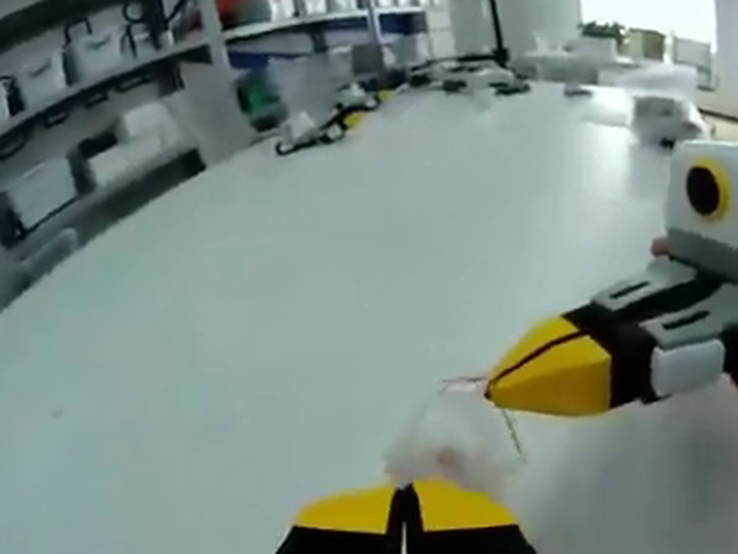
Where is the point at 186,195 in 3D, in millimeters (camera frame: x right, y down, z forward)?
(-447, -202, 914)

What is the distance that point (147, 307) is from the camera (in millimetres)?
495

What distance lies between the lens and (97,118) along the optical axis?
2076 millimetres

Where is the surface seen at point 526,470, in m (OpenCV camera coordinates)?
(0.097, 0.120, 0.219)

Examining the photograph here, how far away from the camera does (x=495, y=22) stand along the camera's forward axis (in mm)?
1630

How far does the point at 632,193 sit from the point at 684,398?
37.0cm

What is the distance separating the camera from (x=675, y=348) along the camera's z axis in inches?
4.42

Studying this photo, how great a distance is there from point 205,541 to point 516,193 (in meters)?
0.542

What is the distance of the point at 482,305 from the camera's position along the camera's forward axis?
35.9 centimetres

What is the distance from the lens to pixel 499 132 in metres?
0.817

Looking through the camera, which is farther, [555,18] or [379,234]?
[555,18]

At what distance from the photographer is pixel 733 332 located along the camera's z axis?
0.104 m

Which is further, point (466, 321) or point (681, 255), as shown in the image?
point (466, 321)

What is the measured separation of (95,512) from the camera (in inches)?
9.47

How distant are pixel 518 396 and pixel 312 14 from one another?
312.8 centimetres

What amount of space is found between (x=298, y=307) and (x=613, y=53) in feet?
11.063

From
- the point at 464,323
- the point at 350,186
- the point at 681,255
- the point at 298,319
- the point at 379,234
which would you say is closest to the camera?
the point at 681,255

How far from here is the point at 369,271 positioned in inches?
17.54

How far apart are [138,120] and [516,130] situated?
6.695 feet

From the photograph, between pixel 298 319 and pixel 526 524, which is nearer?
pixel 526 524

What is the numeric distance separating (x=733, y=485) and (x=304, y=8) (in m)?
3.196

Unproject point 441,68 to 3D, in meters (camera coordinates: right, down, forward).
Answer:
(0.267, -0.826, 1.440)

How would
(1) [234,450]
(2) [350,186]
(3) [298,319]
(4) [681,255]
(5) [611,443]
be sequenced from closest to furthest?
(4) [681,255]
(5) [611,443]
(1) [234,450]
(3) [298,319]
(2) [350,186]
